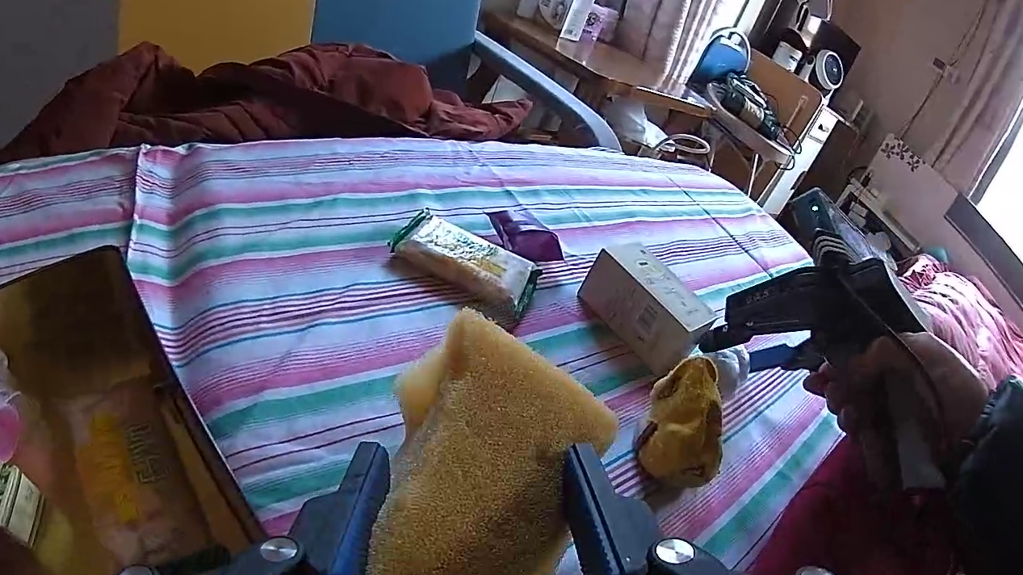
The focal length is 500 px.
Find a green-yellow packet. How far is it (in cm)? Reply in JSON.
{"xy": [469, 260], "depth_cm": 36.2}
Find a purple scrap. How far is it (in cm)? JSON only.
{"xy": [526, 236], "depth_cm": 39.6}
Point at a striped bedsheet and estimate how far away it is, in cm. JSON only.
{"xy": [316, 211], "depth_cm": 37.7}
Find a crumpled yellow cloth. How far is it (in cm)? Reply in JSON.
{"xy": [683, 430], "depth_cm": 26.0}
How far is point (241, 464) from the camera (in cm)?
21.8
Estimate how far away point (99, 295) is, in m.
0.227
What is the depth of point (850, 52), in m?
1.812
